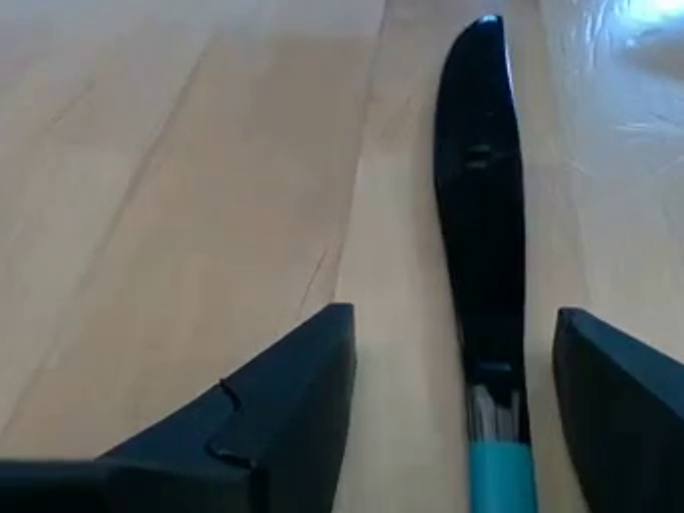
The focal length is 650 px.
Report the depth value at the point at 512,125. 14.1 centimetres
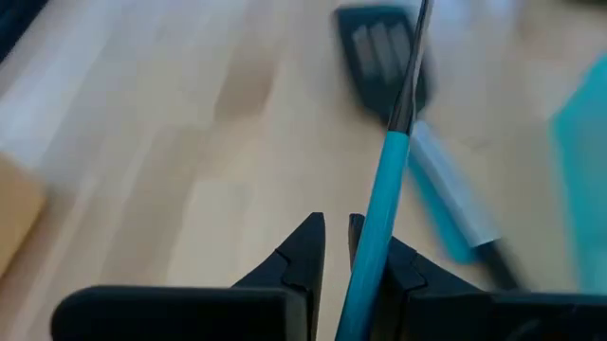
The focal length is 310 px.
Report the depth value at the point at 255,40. 31.8 centimetres
